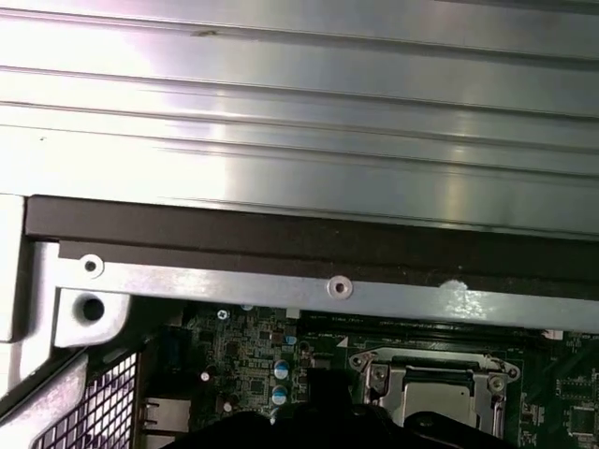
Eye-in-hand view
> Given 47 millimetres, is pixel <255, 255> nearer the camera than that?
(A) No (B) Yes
A
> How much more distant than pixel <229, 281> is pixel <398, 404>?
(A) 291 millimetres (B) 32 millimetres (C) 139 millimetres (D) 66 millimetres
C
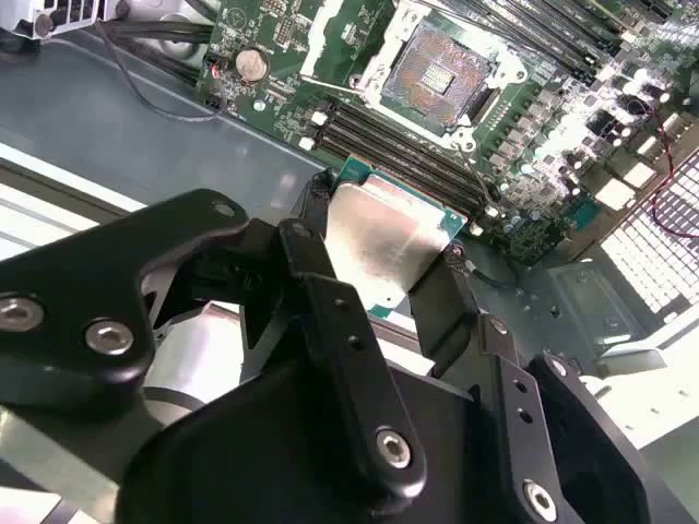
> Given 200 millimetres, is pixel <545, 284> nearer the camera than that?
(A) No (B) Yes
A
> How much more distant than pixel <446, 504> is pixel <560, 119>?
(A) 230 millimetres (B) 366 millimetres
A
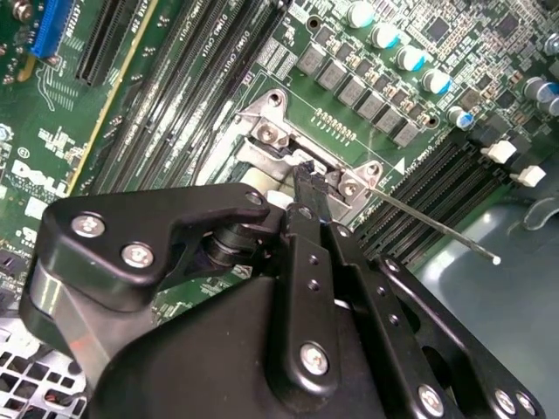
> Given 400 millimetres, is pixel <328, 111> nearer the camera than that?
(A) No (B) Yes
B
